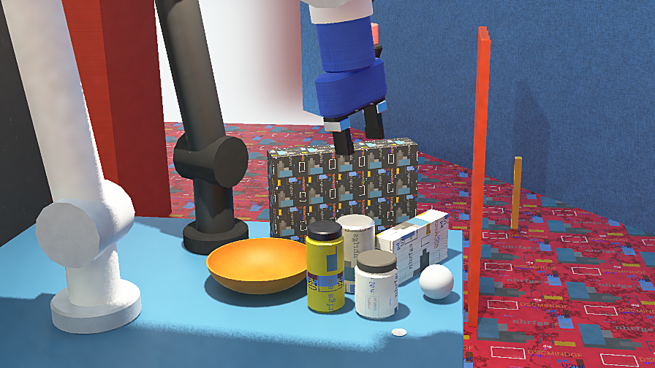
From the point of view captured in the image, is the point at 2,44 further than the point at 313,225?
Yes

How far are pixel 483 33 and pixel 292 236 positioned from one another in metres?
1.498

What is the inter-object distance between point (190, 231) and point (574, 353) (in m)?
1.670

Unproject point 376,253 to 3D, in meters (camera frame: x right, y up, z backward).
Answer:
(0.077, -0.111, -1.220)

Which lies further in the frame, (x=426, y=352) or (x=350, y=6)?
(x=426, y=352)

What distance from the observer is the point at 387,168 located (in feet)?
4.738

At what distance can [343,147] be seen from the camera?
3.342 feet

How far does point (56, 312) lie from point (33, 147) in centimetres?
56.4

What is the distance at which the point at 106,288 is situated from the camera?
1.194 meters

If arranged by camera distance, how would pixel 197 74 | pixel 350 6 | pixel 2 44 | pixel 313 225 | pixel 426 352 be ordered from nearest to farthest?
pixel 350 6
pixel 426 352
pixel 313 225
pixel 197 74
pixel 2 44

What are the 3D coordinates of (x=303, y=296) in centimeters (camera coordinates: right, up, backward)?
(-4.0, -18.9, -129.2)

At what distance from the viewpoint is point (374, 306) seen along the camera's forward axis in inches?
47.08

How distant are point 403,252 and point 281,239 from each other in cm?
23.3

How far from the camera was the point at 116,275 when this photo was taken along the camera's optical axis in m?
1.209

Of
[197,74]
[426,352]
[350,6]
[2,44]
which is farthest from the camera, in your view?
[2,44]

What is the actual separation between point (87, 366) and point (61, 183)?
268mm

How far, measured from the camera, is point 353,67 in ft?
3.234

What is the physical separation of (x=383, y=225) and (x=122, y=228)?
50.9 centimetres

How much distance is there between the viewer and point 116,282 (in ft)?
3.974

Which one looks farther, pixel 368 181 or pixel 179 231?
pixel 179 231

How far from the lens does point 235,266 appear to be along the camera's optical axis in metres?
1.381

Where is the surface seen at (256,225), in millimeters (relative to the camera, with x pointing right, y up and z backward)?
(-149, -88, -1612)

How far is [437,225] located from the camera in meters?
1.387
